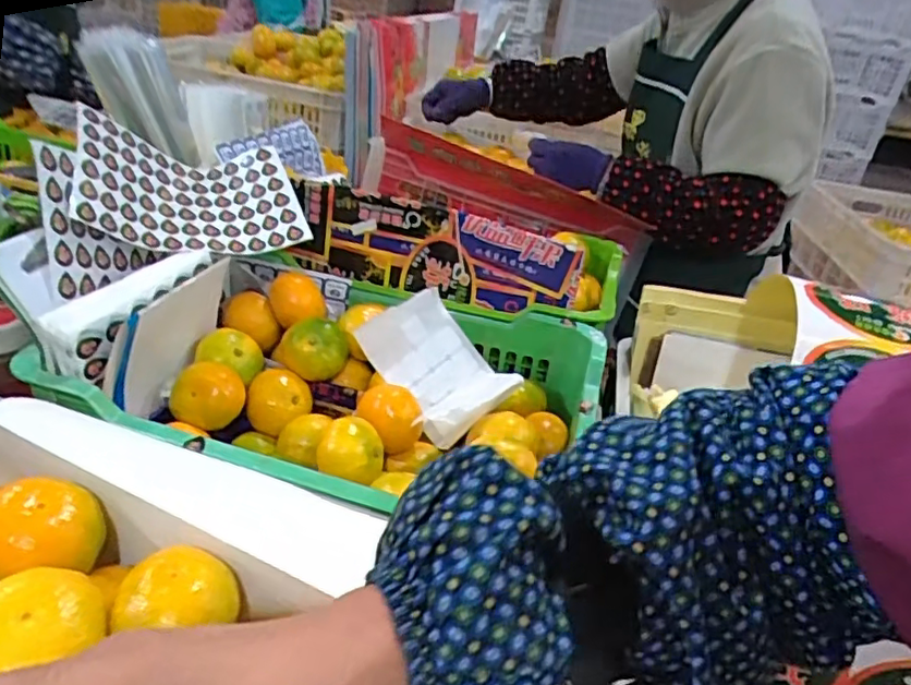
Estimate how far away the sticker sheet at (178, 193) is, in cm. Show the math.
Edge pixels: (72, 175), (310, 230)
Physical span ≈ 25.9 cm
Span in the image = sqrt((310 - 72)^2 + (230 - 175)^2) = 244 px
Focal length ≈ 660 px
Distance = focal length * physical span / span in the image = 660 * 25.9 / 244 = 70.1 cm
